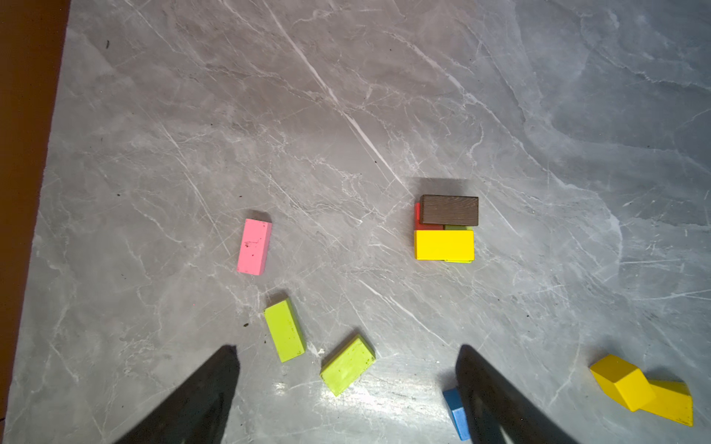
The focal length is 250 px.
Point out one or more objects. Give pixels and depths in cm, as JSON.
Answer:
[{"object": "yellow bar", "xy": [443, 244], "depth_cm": 26.9}, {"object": "red bar", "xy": [417, 223], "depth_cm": 29.1}, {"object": "brown bar", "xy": [449, 209], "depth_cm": 27.1}]

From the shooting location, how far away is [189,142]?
0.328 meters

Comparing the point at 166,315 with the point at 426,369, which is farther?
the point at 166,315

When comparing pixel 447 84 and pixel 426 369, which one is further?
pixel 447 84

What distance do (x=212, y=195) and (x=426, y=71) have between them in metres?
0.310

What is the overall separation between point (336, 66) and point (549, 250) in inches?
13.15

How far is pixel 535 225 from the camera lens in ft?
0.962

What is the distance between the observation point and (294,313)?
303mm

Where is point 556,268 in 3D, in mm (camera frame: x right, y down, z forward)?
(244, 55, 288)

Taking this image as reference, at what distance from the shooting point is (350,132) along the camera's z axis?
1.034ft

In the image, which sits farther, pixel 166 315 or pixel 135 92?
pixel 135 92

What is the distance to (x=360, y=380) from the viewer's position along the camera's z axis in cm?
29.3

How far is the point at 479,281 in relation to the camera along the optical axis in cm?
29.3

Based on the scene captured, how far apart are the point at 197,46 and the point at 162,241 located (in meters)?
0.248

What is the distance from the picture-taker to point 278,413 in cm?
29.7

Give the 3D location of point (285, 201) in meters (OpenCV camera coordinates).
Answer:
(-0.077, -0.019, 0.314)

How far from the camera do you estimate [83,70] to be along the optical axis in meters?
0.346

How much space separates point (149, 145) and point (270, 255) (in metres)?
0.214
